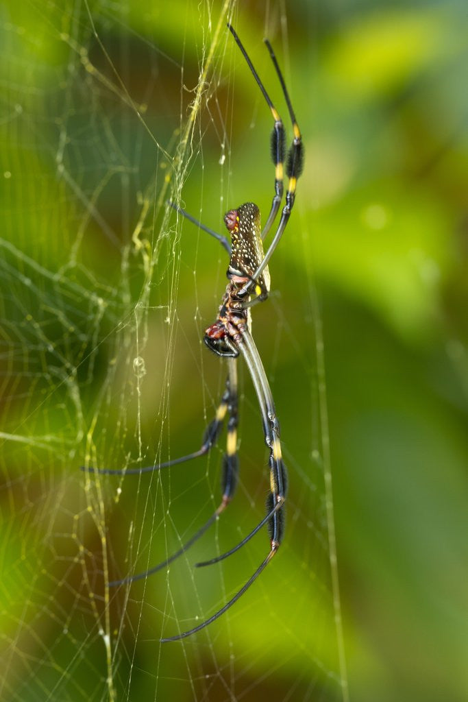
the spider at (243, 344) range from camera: 7.8in
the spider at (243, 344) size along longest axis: 4.1in
